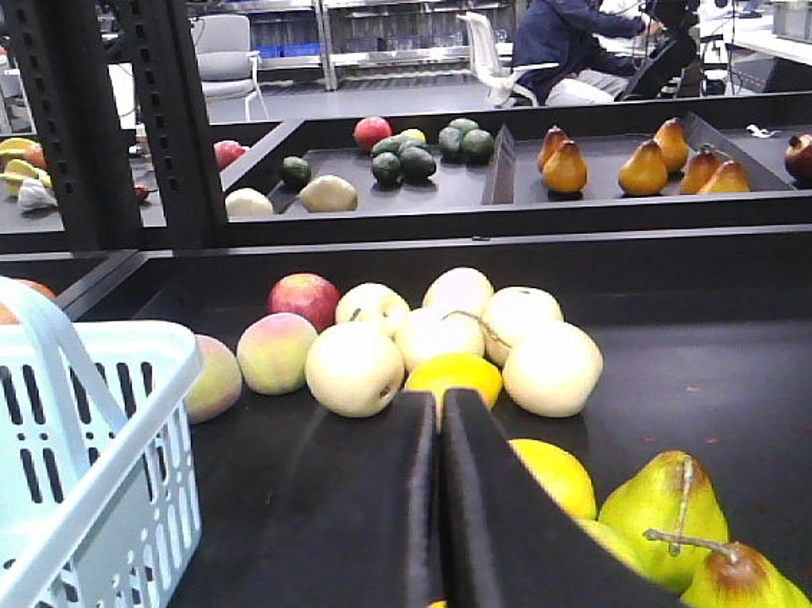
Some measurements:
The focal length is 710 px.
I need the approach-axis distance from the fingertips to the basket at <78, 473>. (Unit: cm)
Approx. 17.0cm.
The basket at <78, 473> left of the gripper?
yes
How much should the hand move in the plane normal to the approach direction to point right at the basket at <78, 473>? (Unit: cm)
16.0cm to the left; 13.3cm down.
